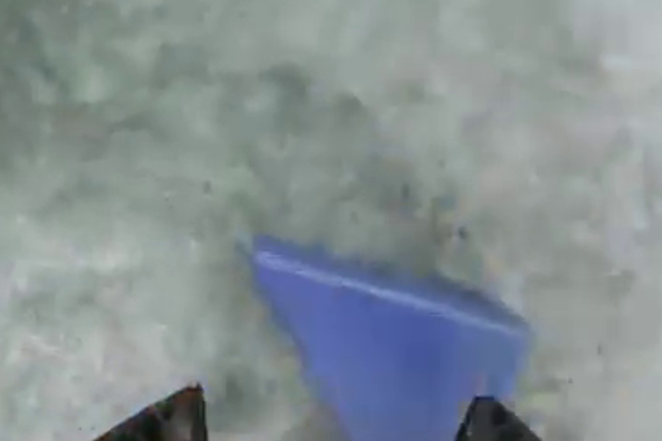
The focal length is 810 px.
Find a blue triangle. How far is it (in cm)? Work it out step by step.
Position in the image: (391, 367)
Opposite edges: (326, 401), (504, 304)
Span in the image = sqrt((504 - 326)^2 + (401 - 304)^2) = 203 px
True span ≈ 3.3 cm
Distance = focal length * true span / span in the image = 810 * 3.3 / 203 = 13.2 cm
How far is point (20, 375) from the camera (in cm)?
13.0
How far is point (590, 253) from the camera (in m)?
0.134
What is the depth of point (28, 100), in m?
0.115
